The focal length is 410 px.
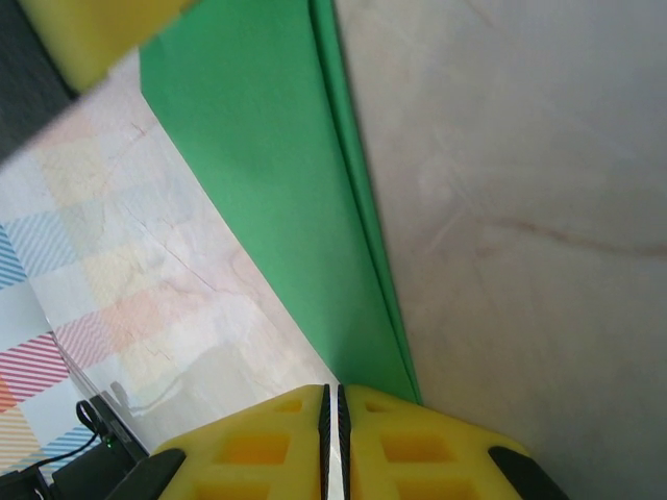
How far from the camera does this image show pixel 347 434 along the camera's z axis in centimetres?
6.9

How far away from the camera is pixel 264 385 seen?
0.13 metres

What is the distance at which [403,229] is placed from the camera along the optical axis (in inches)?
2.55

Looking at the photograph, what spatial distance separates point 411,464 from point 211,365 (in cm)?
11.0

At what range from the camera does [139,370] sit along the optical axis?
252 mm

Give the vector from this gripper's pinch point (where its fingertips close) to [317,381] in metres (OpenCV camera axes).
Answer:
(-0.004, -0.002, 0.010)

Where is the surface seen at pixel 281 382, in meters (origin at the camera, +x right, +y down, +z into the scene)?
(-0.013, 0.038, 0.117)

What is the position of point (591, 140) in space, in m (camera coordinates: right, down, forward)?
(0.028, -0.012, 0.043)

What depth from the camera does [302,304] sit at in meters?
0.09

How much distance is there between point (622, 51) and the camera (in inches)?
1.51

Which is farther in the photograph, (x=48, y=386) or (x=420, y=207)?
(x=48, y=386)

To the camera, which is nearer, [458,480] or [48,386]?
[458,480]

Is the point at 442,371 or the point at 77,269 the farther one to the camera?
the point at 77,269

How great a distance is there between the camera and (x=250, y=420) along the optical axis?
73mm

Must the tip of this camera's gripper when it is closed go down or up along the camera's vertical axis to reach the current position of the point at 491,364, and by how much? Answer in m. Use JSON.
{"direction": "up", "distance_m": 0.018}

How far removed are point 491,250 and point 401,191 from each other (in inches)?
0.62

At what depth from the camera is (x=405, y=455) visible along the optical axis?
7.0 centimetres

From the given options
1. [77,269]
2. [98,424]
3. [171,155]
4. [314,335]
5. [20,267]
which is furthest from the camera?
[20,267]

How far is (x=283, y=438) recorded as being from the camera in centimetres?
7.0

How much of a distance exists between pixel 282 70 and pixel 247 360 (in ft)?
0.30

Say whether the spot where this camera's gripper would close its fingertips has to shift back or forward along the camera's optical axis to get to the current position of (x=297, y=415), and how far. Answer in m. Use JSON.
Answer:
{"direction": "back", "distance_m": 0.018}

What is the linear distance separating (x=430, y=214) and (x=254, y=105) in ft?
0.12

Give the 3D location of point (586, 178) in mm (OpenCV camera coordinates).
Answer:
(28, -8, 44)

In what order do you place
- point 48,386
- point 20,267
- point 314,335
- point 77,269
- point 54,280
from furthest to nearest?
point 48,386 → point 20,267 → point 54,280 → point 77,269 → point 314,335

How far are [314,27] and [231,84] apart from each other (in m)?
0.02

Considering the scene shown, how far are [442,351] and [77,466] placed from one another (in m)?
0.45

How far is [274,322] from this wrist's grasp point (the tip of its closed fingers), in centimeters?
2.7
